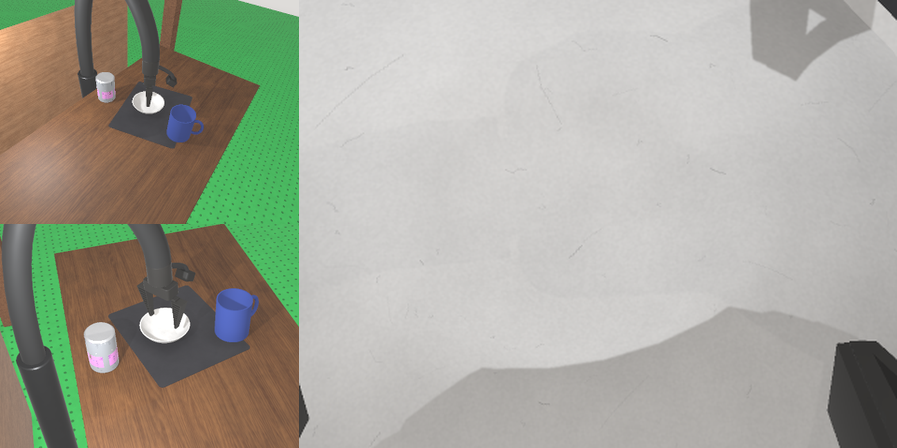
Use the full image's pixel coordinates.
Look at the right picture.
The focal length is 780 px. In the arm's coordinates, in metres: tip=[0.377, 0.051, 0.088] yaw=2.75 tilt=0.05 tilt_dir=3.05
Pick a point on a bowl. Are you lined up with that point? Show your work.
Bowl: at (557, 230)
Where the gripper would land: (568, 248)
Gap right in the picture: about -0.002 m
Gap up in the picture: about 0.005 m
Picture right, in the arm's axes = (cos(yaw), sin(yaw)) = (cos(2.75), sin(2.75)) = (-0.924, 0.382)
Picture up, in the arm's axes = (-sin(yaw), cos(yaw)) = (-0.382, -0.924)
Move = gap right * picture right + gap up * picture up = -0.002 * (-0.924, 0.382) + 0.005 * (-0.382, -0.924) = (0.000, -0.005) m
Target = tip + move = (0.377, 0.051) + (0.000, -0.005) = (0.377, 0.046) m
Distance to move = sqrt(0.000^2 + (-0.005)^2) = 0.005 m
Lined up (within 0.02 m)? 0.005 < 0.02, so yes
